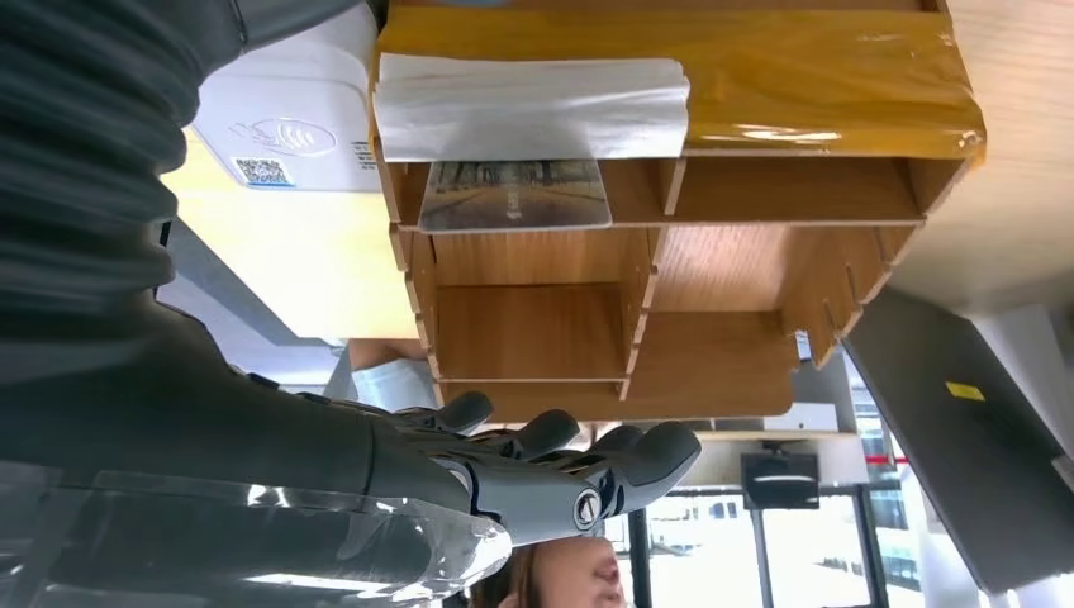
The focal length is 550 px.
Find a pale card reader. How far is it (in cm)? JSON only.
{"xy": [288, 126], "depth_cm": 21.7}
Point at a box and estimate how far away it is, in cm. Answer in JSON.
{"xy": [708, 255], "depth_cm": 27.8}
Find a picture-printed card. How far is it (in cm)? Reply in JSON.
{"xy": [513, 193], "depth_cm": 16.2}
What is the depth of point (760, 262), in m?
0.283
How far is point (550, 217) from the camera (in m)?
0.152
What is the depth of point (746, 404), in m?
0.295
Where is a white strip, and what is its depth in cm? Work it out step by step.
Location: (533, 107)
Edge pixels: (375, 108), (687, 108)
Apparent size = 687 - 375 = 312 px
Physical size ≈ 9.3 cm
Depth = focal length * physical size / apparent size = 550 * 9.3 / 312 = 16.4 cm
